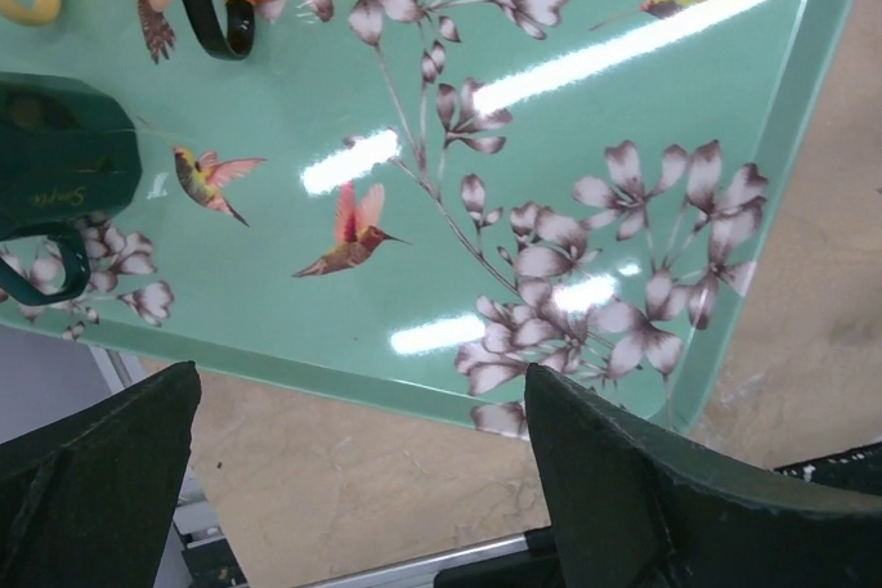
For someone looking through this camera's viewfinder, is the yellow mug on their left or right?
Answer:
left
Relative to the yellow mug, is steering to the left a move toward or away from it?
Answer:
toward
